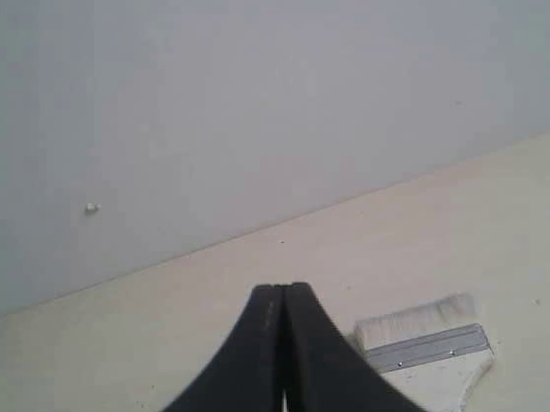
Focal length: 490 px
what depth is the surface at 348,173 at Answer: about 68 cm
what depth is the surface at 464,154 at Answer: about 65 cm
what depth is the surface at 402,326 at Answer: about 43 cm
what depth is the surface at 313,112 at Answer: about 64 cm
